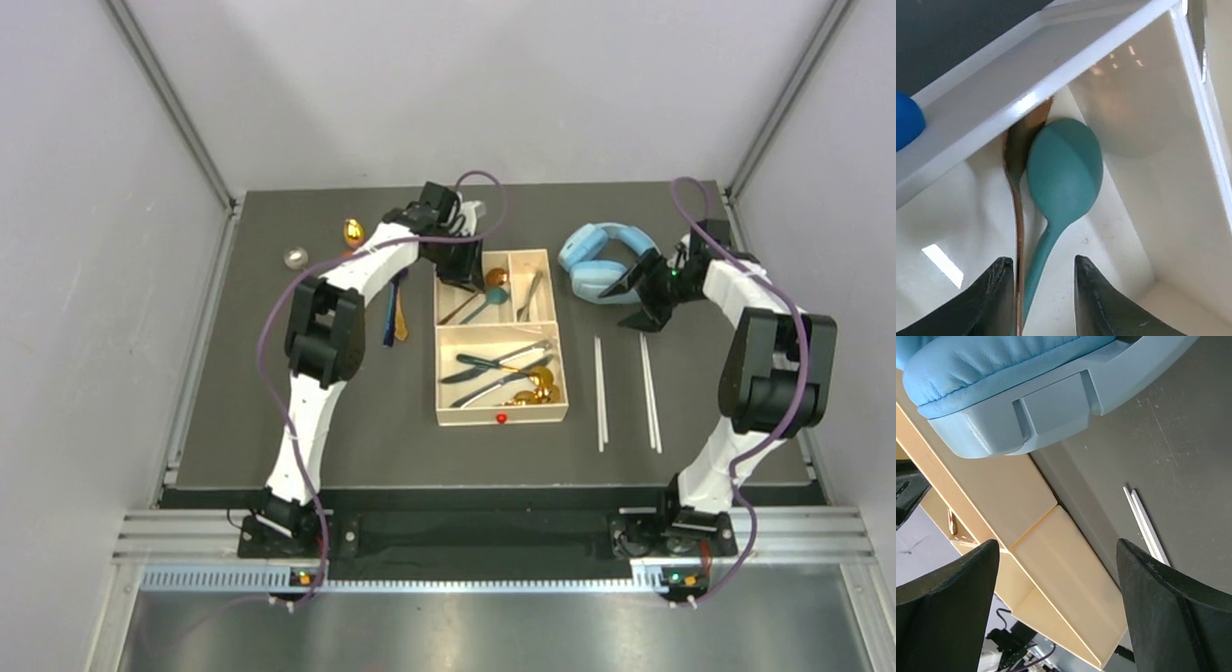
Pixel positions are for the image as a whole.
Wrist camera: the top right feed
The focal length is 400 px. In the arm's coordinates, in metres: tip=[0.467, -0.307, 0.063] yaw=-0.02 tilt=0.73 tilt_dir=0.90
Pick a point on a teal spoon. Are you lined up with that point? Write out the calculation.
Teal spoon: at (1063, 169)
Where the gripper would land, going straight down: (1006, 237)
Error right in the picture ≈ 0.021 m
Error up in the picture ≈ 0.031 m
Picture right, in the arm's axes = (cos(yaw), sin(yaw)) = (cos(-0.02), sin(-0.02)) = (1.000, -0.020)
Picture up, in the arm's axes = (-sin(yaw), cos(yaw)) = (0.020, 1.000)
Move = error right × picture right + error up × picture up = 0.021 × (1.000, -0.020) + 0.031 × (0.020, 1.000) = (0.022, 0.031) m
Goal = tip + move = (0.467, -0.307) + (0.022, 0.031) = (0.489, -0.276) m
Distance to move = √(0.022² + 0.031²) = 0.038 m
Lined up (within 0.02 m)? 0.038 ≥ 0.02, so no
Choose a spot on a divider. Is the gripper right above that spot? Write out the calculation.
Divider: at (1223, 189)
Where the gripper would land, going straight down: (1006, 237)
Error right in the picture ≈ 0.052 m
Error up in the picture ≈ 0.030 m
Picture right, in the arm's axes = (cos(yaw), sin(yaw)) = (cos(-0.02), sin(-0.02)) = (1.000, -0.020)
Picture up, in the arm's axes = (-sin(yaw), cos(yaw)) = (0.020, 1.000)
Move = error right × picture right + error up × picture up = 0.052 × (1.000, -0.020) + 0.030 × (0.020, 1.000) = (0.053, 0.029) m
Goal = tip + move = (0.467, -0.307) + (0.053, 0.029) = (0.520, -0.278) m
Distance to move = √(0.053² + 0.029²) = 0.060 m
Lined up (within 0.02 m)? 0.060 ≥ 0.02, so no
